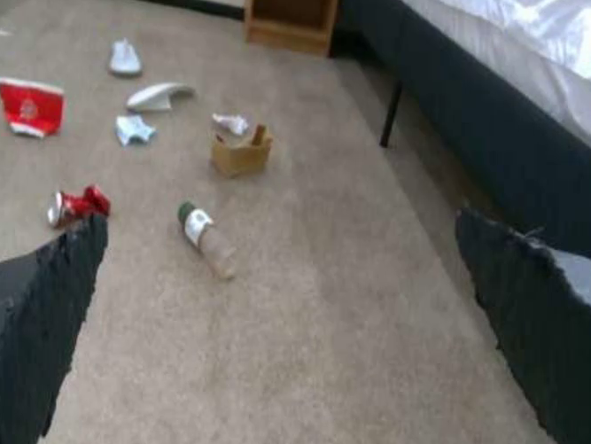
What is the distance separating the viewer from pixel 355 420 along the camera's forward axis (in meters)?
0.692

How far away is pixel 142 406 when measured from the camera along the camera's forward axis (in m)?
0.615

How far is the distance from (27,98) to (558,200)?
3.903 ft

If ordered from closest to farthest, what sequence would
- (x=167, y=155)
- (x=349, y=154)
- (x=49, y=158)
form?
(x=49, y=158)
(x=167, y=155)
(x=349, y=154)

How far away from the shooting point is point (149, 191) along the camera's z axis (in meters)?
1.004

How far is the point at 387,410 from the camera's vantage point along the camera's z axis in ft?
2.369

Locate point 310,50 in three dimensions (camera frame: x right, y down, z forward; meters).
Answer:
(0.067, -0.620, 2.105)

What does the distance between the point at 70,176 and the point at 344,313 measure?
0.669m

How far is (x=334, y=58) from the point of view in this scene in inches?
83.10

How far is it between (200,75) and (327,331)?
3.475 feet

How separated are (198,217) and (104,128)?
481 millimetres

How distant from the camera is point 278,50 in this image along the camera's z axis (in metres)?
2.029

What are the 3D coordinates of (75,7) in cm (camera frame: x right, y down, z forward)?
(-100.0, -73.4, 187.7)

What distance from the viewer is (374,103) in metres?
1.773

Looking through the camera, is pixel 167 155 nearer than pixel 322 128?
Yes

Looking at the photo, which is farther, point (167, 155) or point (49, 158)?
point (167, 155)

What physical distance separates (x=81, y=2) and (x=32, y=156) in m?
1.208

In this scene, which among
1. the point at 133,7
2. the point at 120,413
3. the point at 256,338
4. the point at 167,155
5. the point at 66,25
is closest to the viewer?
the point at 120,413

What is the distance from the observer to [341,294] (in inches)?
35.51

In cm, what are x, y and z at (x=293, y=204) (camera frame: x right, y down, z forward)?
(-0.7, -3.4, 110.6)

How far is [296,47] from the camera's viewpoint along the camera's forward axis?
208.2cm

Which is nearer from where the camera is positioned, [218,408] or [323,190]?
[218,408]

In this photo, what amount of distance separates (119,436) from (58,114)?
75.3cm
